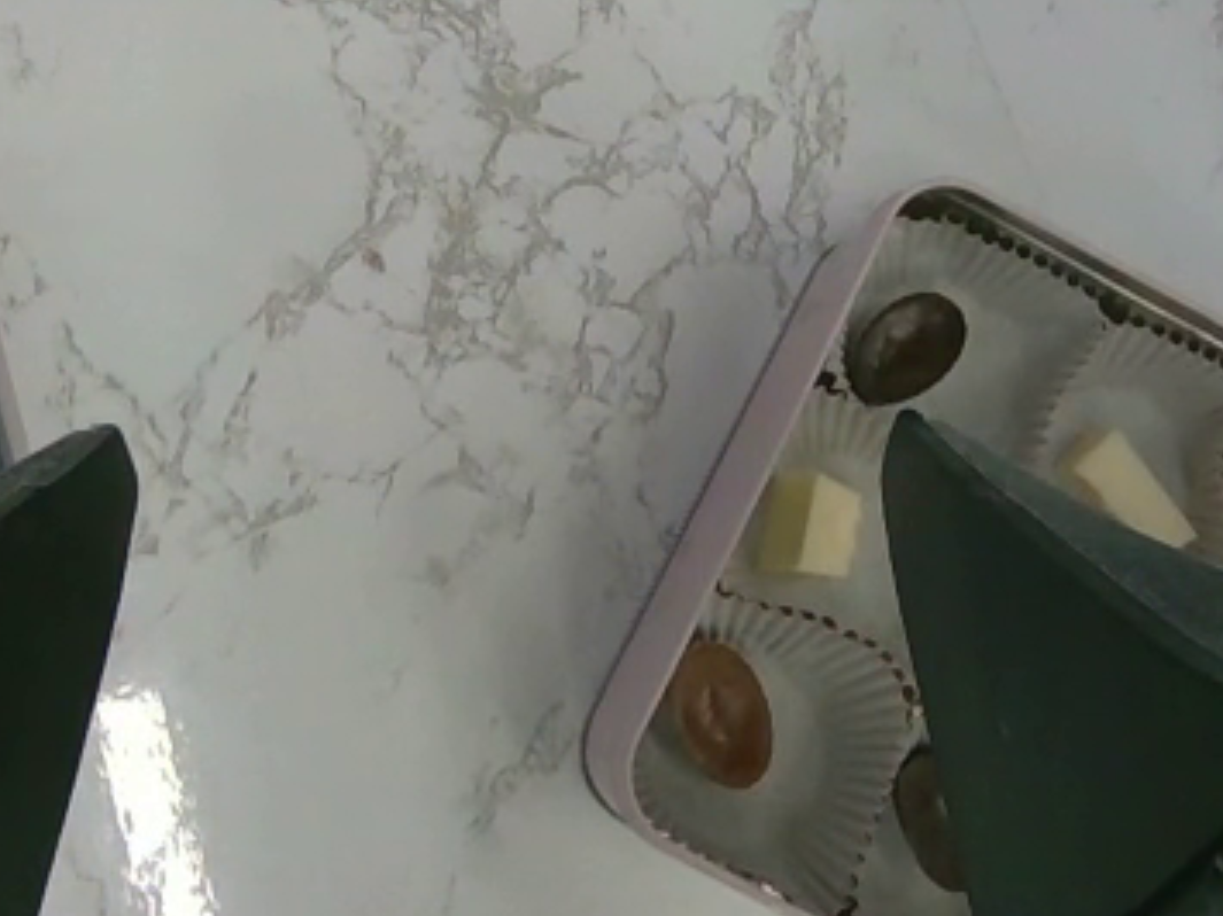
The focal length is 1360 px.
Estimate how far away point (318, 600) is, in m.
0.36
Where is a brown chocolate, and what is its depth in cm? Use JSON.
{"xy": [714, 697], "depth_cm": 34.0}
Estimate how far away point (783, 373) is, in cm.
35.9
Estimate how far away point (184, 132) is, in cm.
38.8
